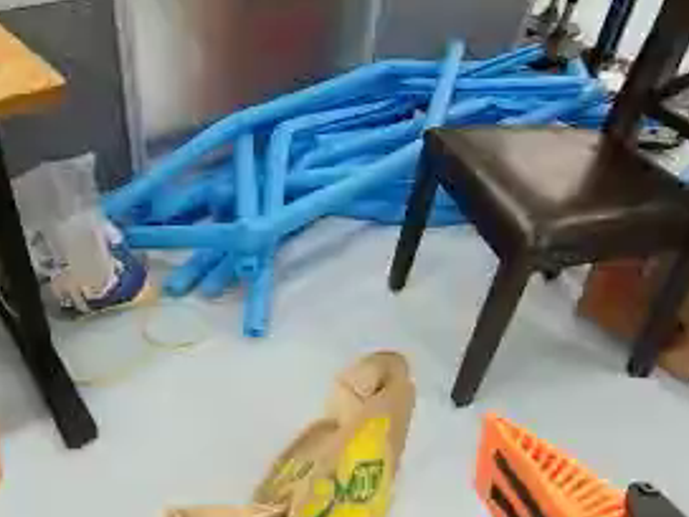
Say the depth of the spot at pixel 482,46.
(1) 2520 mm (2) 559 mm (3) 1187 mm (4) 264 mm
(1) 2520 mm
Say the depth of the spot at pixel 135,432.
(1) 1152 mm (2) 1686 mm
(1) 1152 mm
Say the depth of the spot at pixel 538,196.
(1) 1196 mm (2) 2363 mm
(1) 1196 mm
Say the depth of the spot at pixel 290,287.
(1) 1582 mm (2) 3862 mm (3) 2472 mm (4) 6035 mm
(1) 1582 mm
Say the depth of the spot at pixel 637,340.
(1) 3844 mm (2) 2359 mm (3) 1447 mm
(3) 1447 mm
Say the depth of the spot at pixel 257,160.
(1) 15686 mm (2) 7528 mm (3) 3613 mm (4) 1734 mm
(4) 1734 mm
